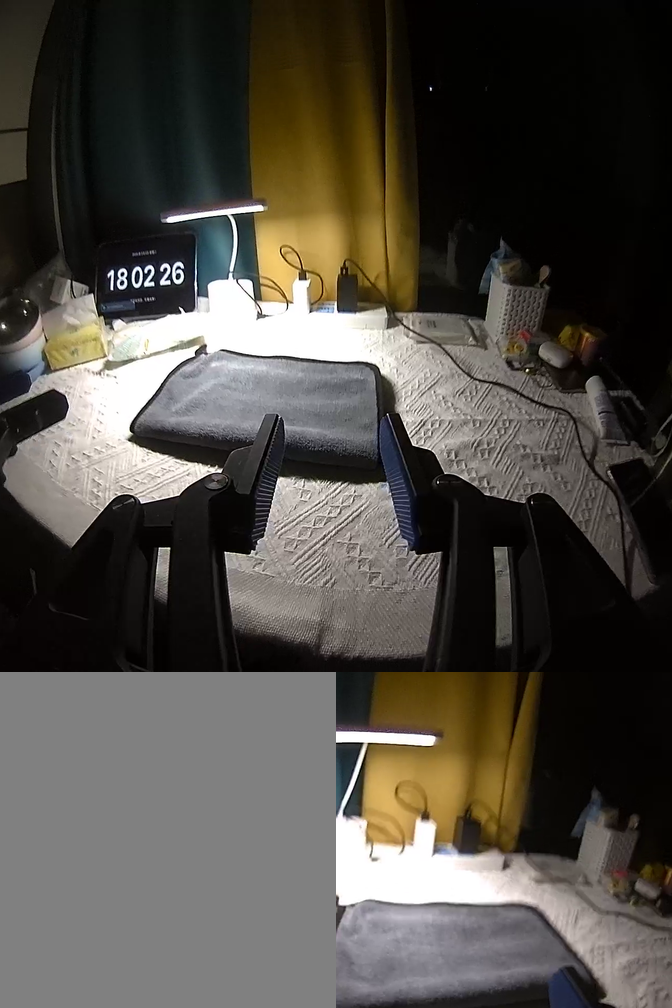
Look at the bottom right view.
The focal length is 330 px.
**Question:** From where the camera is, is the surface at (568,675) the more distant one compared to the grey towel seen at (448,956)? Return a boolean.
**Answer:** true

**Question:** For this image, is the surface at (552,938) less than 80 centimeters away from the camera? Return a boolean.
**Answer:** true

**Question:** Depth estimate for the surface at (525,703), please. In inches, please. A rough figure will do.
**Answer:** 22 inches

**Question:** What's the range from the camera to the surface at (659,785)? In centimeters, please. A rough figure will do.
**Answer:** 77 centimeters

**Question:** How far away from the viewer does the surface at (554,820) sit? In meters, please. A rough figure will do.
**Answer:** 0.75 meters

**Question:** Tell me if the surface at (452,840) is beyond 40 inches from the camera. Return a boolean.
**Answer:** false

